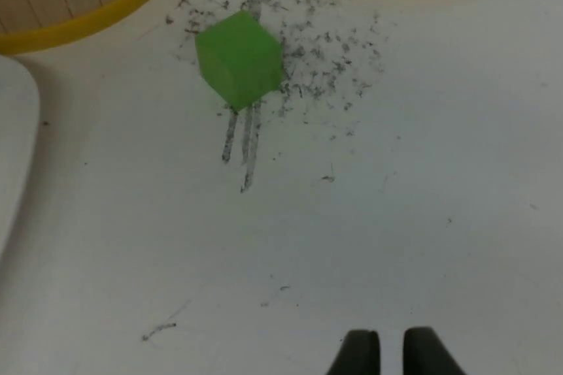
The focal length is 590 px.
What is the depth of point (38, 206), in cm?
30.5
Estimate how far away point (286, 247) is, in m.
0.313
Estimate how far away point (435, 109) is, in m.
0.367
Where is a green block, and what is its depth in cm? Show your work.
Pixel: (239, 51)
Edge pixels: (219, 22), (261, 95)
Size in pixels = sqrt((261 - 219)^2 + (95 - 22)^2) = 84 px
True size ≈ 4.6 cm
Depth = focal length * true size / size in pixels = 590 * 4.6 / 84 = 32.3 cm
